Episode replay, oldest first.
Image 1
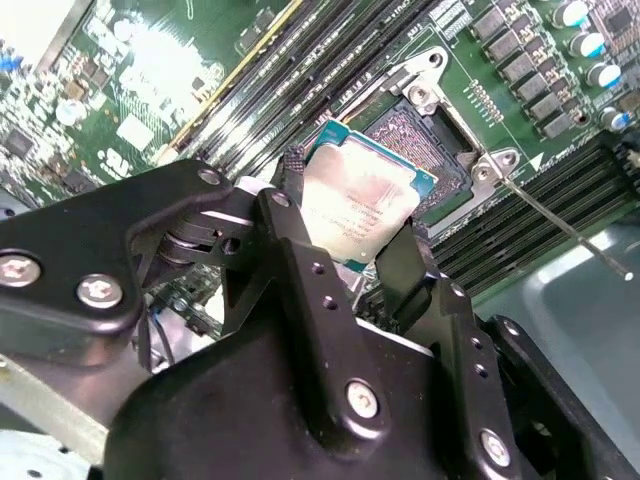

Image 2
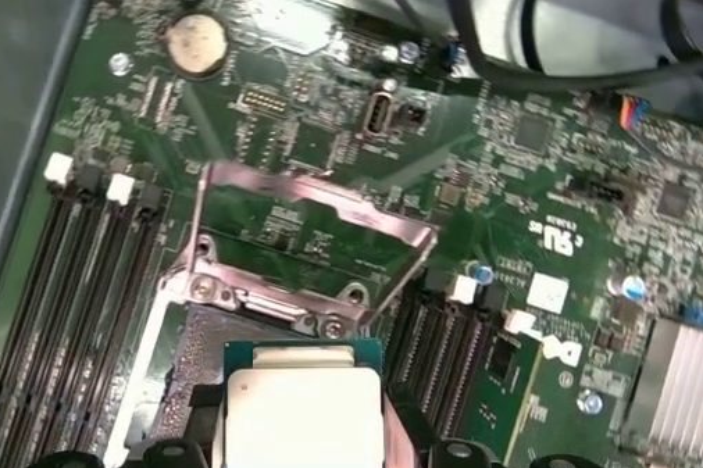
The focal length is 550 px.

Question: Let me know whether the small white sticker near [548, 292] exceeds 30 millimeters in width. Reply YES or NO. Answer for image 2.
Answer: NO

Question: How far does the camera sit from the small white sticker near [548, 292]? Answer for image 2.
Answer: 196 millimeters

